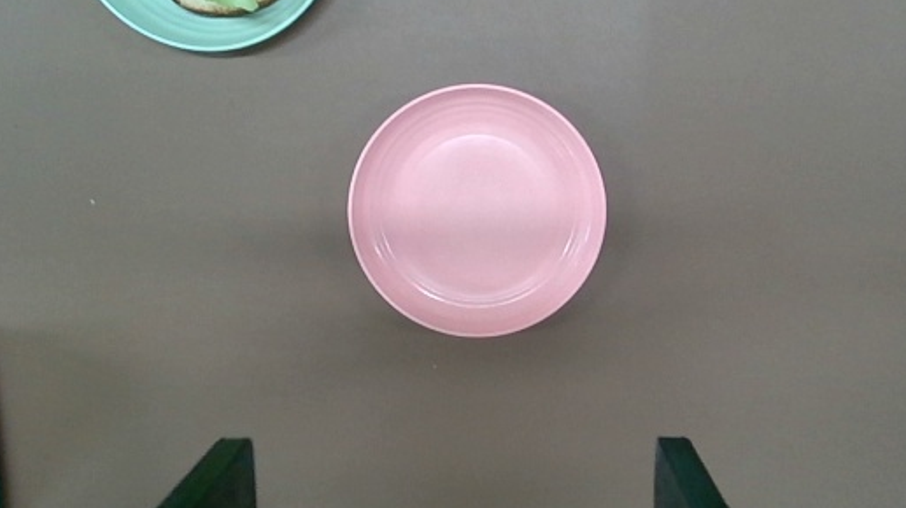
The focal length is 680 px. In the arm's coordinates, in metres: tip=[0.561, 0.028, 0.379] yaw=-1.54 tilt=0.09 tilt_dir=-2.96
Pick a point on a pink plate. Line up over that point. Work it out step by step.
Pink plate: pixel (475, 207)
Spot straight below the gripper: (479, 187)
Gap right in the image ≈ -0.003 m
Gap up in the image ≈ -0.016 m
Image right, in the arm's axes = (cos(yaw), sin(yaw)) = (cos(-1.54), sin(-1.54)) = (0.031, -1.000)
Image up, in the arm's axes = (-sin(yaw), cos(yaw)) = (1.000, 0.031)
Move = gap right × image right + gap up × image up = -0.003 × (0.031, -1.000) + (-0.016) × (1.000, 0.031) = (-0.016, 0.003) m
Target = tip + move = (0.561, 0.028) + (-0.016, 0.003) = (0.545, 0.031) m
Distance to move = √((-0.016)² + 0.003²) = 0.016 m
Lined up already (within 0.02 m)? 0.016 < 0.02, so yes
